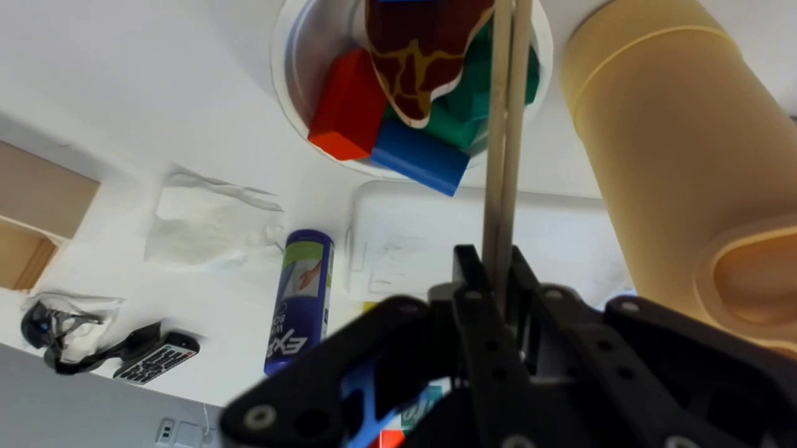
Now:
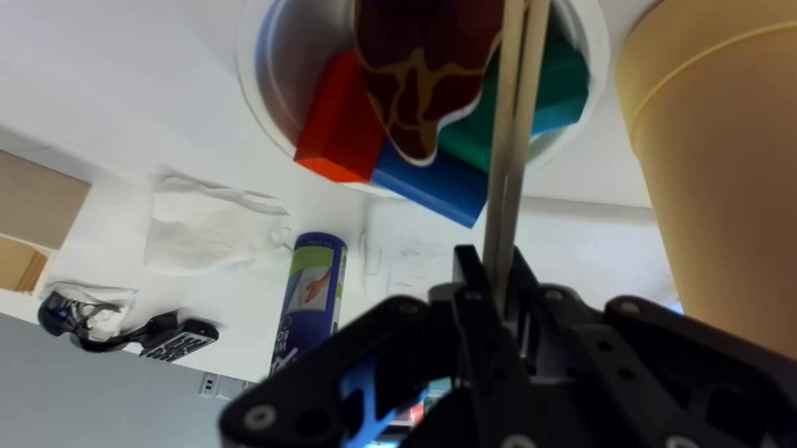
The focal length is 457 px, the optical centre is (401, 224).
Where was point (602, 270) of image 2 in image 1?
[560, 261]
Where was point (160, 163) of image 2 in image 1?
[170, 161]
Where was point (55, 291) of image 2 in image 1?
[39, 302]
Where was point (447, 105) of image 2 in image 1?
[437, 81]
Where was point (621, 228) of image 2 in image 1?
[573, 216]
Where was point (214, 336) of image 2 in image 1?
[195, 349]
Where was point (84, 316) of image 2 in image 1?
[63, 332]
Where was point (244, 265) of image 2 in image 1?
[237, 263]
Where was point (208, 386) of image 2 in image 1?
[165, 433]
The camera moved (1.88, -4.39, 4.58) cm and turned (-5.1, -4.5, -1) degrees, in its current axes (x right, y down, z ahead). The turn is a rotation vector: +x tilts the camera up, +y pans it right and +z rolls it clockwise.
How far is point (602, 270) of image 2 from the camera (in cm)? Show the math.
Match in image 1: (560, 261)
Lens distortion: small
Corrected for the turn = (560, 261) rotated by (5.1, 4.5, 1) degrees = (600, 224)
Disparity in y = 224 − 270 = -46 px
Pixels from centre = 224 − 224 = 0 px
Depth = (focal length × move down − pixels from centre × move ahead) / disparity = (457 × (-4.39) − 0 × 4.58) / (-46) = (-2006.23 − 0) / (-46) = -2006.23 / (-46) = 43.6 cm
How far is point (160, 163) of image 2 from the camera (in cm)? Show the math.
Match in image 1: (170, 161)
Lens distortion: small
Corrected for the turn = (170, 161) rotated by (5.1, 4.5, 1) degrees = (212, 118)
Disparity in x = 212 − 160 = 52 px
Pixels from centre = 212 − 401 = -189 px
Depth = (focal length × move right − pixels from centre × move ahead) / disparity = (457 × 1.88 − (-189) × 4.58) / 52 = (859.16 − (-865.62)) / 52 = 1724.78 / 52 = 33.2 cm
